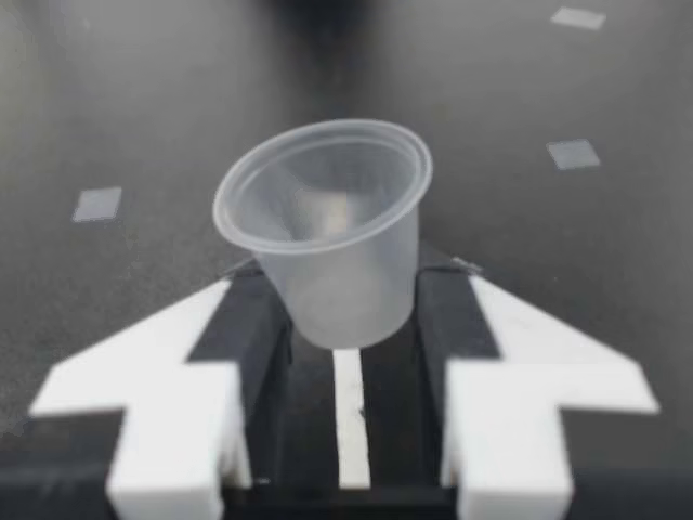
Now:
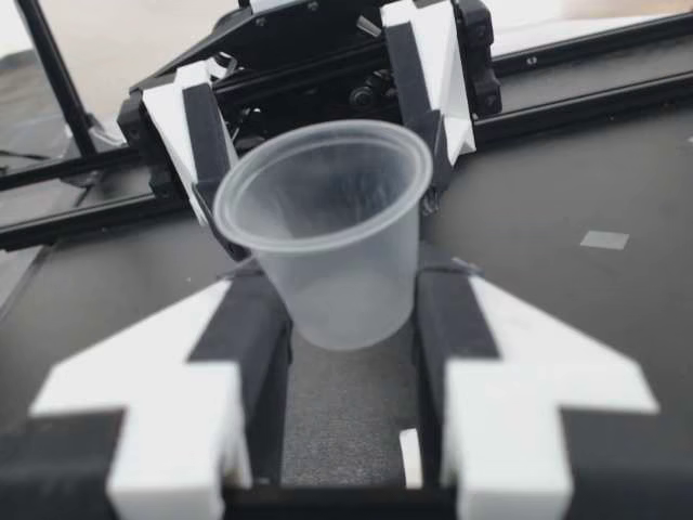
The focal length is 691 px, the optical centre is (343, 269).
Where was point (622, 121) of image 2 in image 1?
out of view
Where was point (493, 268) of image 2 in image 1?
[448, 40]
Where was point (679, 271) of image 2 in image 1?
[659, 58]
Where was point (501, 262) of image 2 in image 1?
[459, 35]
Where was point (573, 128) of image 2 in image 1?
out of view
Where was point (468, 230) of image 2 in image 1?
[423, 0]
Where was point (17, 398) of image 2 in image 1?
out of view
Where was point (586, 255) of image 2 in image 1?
[556, 35]
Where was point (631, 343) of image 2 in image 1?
[599, 126]
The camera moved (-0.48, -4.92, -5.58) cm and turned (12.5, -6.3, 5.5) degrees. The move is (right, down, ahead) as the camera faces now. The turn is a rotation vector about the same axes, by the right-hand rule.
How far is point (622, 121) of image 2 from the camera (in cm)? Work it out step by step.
Match in image 1: out of view, so can't triangulate
Estimated depth ≈ 60.4 cm
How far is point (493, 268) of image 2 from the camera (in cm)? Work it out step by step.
Match in image 1: (448, 40)
Lens distortion: small
Corrected for the turn = (448, 40) rotated by (-12.5, 6.3, -5.5) degrees = (506, 183)
Parallax in y = 183 − 268 = -85 px
Pixels from centre = 183 − 269 = -86 px
Depth = (focal length × move down − pixels from centre × move ahead) / parallax = (691 × (-4.92) − (-86) × (-5.58)) / (-85) = (-3399.72 − 479.88) / (-85) = -3879.6 / (-85) = 45.6 cm
